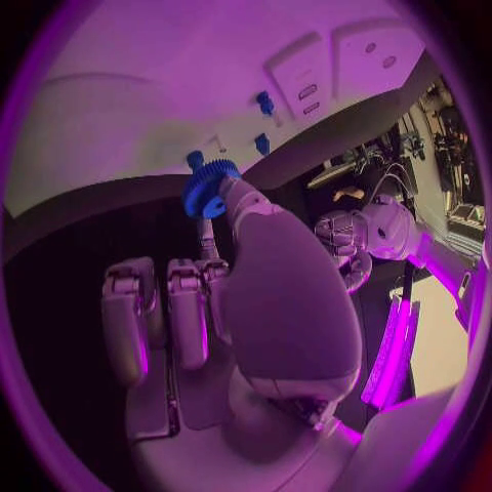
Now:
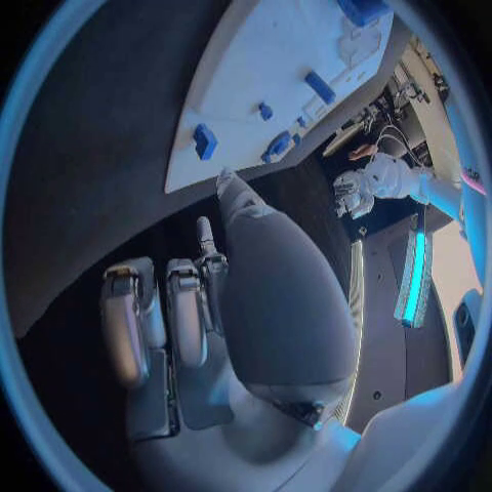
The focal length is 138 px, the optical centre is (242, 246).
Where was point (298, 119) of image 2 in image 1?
[260, 96]
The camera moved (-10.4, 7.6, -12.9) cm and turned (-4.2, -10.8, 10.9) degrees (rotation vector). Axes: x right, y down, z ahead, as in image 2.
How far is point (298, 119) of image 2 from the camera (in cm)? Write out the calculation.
In image 1: (260, 96)
Lens distortion: too large to triangulate
Estimated depth ≈ 22.7 cm
